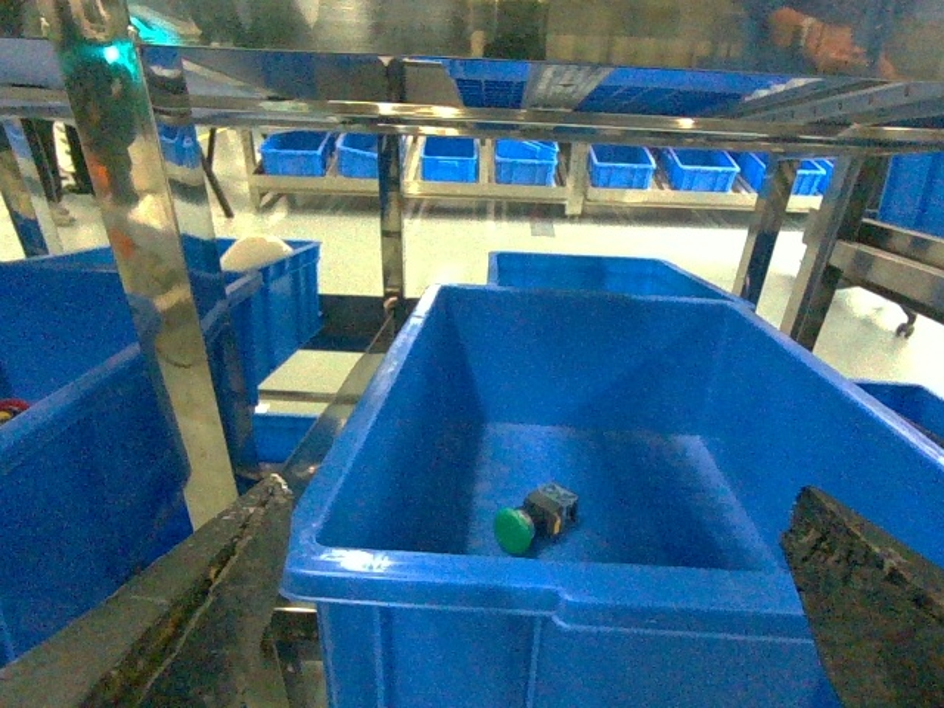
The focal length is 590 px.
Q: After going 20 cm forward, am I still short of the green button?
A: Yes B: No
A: A
